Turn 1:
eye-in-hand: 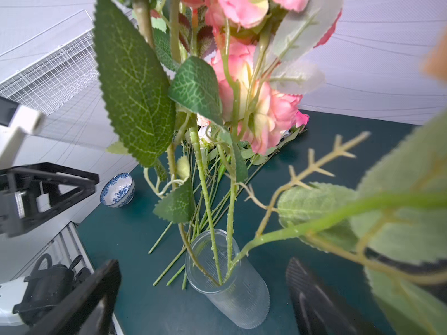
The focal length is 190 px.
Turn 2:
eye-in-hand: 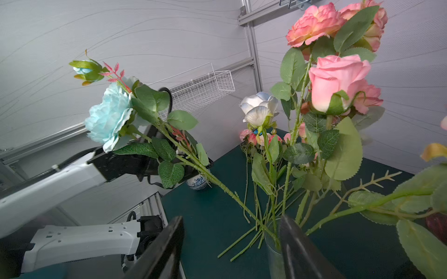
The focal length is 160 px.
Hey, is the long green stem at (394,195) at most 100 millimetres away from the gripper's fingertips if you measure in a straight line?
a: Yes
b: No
b
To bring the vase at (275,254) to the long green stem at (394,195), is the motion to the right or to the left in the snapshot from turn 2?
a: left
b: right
b
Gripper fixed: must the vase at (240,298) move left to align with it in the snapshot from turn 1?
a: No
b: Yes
b
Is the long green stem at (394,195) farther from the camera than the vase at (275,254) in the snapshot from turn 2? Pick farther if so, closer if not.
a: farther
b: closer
b
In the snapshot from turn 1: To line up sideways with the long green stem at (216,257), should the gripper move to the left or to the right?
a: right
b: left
a
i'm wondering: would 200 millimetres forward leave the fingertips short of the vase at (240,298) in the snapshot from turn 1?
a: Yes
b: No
b
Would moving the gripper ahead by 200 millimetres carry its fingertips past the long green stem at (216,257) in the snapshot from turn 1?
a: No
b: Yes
b
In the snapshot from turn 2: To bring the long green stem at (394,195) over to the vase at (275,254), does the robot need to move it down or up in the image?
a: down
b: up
a
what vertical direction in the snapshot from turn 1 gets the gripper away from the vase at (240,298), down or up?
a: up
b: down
a
